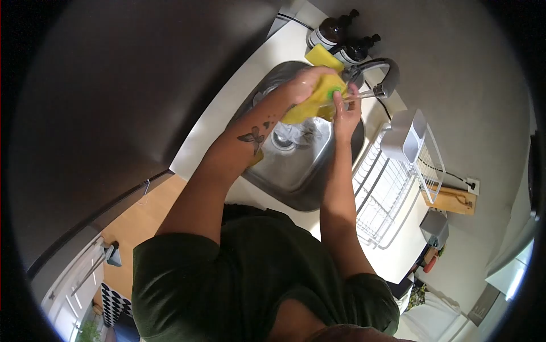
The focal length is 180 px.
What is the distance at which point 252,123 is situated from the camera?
0.30m

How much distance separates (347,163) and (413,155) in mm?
198

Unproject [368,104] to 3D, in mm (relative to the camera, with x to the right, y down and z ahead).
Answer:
(323, -243, 502)

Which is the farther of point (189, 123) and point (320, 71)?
point (189, 123)

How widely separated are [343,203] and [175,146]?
0.42m

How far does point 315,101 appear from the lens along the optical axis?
0.37 metres

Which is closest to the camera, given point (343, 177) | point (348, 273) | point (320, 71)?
point (348, 273)

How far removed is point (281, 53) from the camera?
1.323 feet

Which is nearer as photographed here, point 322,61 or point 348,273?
point 348,273

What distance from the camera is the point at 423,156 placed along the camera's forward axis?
1.991ft

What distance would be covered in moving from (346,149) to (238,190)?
0.932ft

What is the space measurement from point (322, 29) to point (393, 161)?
20.49 inches

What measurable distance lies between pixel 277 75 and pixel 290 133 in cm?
22.1

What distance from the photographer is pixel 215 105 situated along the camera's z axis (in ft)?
1.29

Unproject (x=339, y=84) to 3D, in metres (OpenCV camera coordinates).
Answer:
(0.136, -0.190, 0.312)

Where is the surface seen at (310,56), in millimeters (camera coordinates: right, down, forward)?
(98, -327, 392)

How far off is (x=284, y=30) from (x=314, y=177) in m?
0.55

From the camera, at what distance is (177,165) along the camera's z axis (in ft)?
1.32

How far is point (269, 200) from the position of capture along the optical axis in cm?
48.0

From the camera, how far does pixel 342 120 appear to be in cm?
34.6

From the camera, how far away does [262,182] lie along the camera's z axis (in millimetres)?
632

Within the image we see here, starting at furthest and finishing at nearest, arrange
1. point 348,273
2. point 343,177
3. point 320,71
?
point 343,177 → point 320,71 → point 348,273
